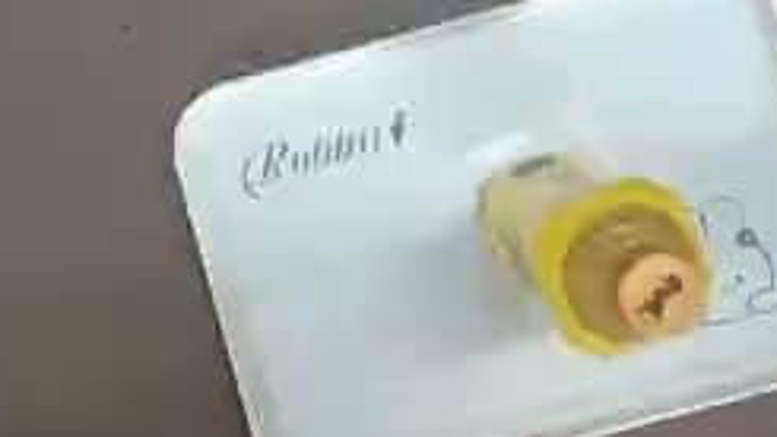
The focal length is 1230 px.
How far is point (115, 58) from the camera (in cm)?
61.9
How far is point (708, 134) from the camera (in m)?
0.61
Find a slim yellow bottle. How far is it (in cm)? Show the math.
Location: (613, 254)
Edge pixels: (539, 293), (673, 191)
Size in pixels = √((673 - 539)² + (293 - 191)²) = 168 px
Real size ≈ 6.1 cm
Depth = focal length × real size / size in pixels = 1230 × 6.1 / 168 = 44.7 cm
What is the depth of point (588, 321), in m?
0.44
